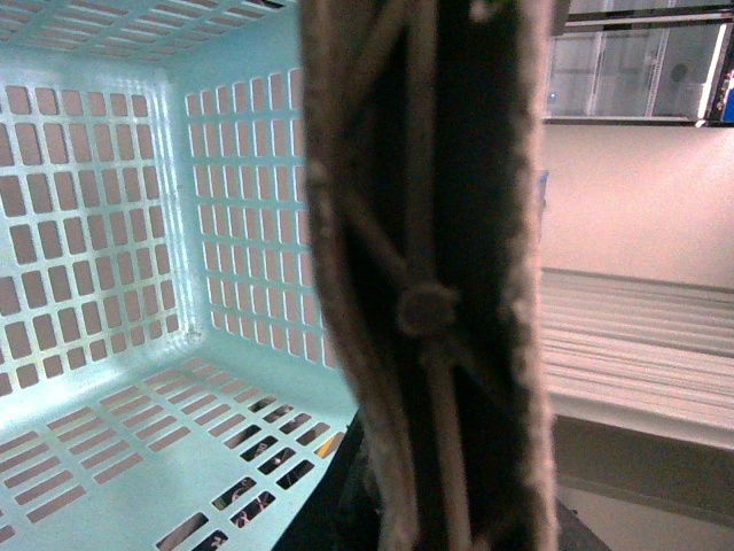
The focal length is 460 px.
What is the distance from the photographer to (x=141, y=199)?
0.303 meters

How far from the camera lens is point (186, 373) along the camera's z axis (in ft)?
1.083

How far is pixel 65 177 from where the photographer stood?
0.878 ft

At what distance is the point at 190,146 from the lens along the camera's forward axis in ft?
1.013

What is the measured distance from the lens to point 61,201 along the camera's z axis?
0.268 m

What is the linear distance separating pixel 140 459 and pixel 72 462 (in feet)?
0.121

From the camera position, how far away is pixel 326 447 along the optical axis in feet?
0.863

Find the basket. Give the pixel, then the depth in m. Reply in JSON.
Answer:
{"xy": [241, 230], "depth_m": 0.306}

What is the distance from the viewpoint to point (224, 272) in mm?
328

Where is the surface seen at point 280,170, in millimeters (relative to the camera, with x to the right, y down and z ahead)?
(-52, -66, 274)

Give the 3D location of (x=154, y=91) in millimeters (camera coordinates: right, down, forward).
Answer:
(-138, -124, 295)

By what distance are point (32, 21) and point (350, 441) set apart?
0.245 meters

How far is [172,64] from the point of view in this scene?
288mm

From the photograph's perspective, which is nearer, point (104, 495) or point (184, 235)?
point (104, 495)

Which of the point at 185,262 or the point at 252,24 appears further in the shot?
the point at 185,262

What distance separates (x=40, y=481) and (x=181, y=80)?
0.809 ft

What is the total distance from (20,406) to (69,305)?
6.6cm
